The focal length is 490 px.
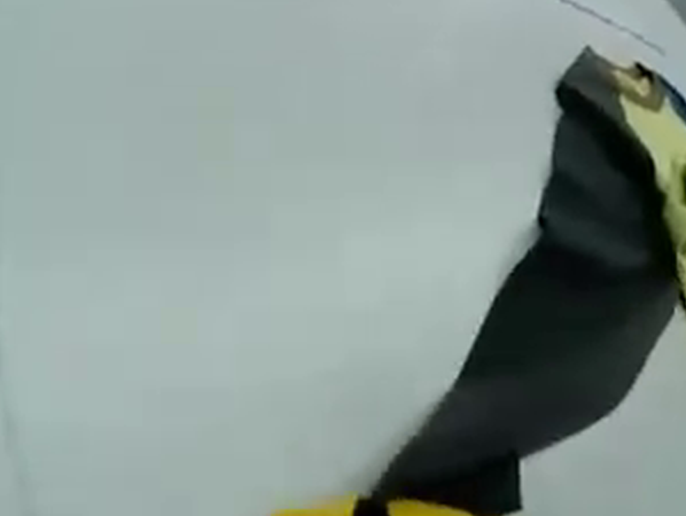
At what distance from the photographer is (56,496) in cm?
10.6

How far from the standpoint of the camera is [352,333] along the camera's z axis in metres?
0.166

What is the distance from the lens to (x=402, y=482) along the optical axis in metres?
0.130

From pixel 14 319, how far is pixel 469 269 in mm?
172

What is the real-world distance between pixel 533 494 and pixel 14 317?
0.196 metres

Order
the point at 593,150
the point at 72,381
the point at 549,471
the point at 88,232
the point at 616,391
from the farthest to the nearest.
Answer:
the point at 593,150 → the point at 616,391 → the point at 549,471 → the point at 88,232 → the point at 72,381

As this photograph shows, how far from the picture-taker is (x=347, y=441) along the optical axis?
0.147 meters

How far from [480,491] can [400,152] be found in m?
0.145

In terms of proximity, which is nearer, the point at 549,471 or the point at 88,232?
the point at 88,232

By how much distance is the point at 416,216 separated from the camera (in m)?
0.200

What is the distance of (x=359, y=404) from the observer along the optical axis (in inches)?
6.09

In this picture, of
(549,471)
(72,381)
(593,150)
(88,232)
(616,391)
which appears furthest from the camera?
(593,150)

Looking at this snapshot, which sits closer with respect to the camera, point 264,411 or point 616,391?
point 264,411

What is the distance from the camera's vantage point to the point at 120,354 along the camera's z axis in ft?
0.435

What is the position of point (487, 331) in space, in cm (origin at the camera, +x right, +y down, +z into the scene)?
(5.8, 2.9, 18.7)

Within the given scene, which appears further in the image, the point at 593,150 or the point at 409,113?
the point at 593,150

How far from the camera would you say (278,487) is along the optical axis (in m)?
0.133

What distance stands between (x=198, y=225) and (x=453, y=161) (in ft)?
0.411

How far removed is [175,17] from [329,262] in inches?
5.57

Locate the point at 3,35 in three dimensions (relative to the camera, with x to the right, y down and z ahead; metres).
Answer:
(-0.153, -0.103, 0.161)

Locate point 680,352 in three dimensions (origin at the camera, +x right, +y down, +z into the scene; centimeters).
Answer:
(21.0, 5.5, 24.5)

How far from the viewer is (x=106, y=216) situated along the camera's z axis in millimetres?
149
